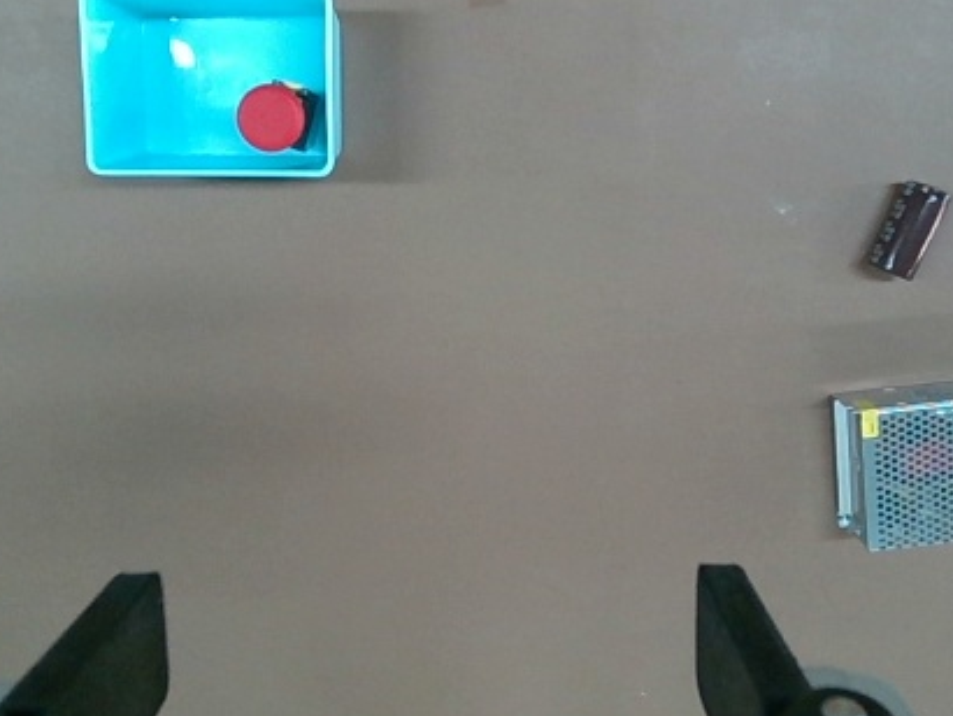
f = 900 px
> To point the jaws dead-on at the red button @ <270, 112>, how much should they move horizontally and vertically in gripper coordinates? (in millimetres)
Shift 116 mm to the left and 109 mm up.
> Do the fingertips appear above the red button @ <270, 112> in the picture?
No.
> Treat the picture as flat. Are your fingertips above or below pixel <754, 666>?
In the picture, the fingertips are above pixel <754, 666>.
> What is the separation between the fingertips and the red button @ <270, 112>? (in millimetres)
390 mm from the fingertips.
